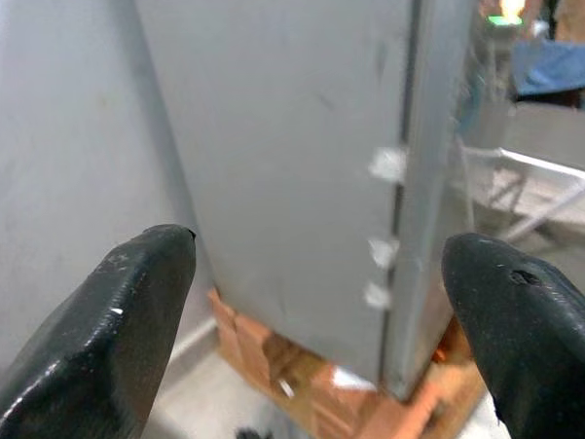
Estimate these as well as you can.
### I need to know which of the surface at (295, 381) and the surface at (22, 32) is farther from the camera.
The surface at (295, 381).

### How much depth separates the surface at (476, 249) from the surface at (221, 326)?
81.8cm.

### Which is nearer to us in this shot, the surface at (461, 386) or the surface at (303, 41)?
The surface at (303, 41).

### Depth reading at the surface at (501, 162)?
91.4cm.

